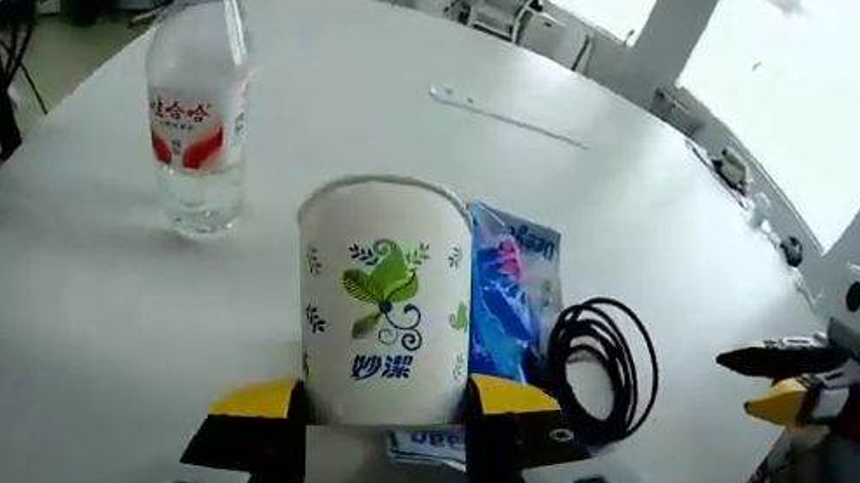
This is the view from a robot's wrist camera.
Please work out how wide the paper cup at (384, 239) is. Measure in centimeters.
5
